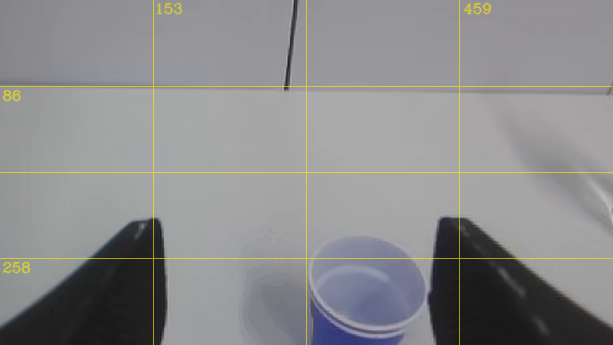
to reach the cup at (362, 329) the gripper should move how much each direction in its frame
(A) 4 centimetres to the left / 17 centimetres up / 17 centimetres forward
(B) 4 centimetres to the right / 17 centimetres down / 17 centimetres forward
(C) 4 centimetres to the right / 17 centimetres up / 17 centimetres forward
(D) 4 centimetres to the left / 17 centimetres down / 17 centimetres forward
(B)
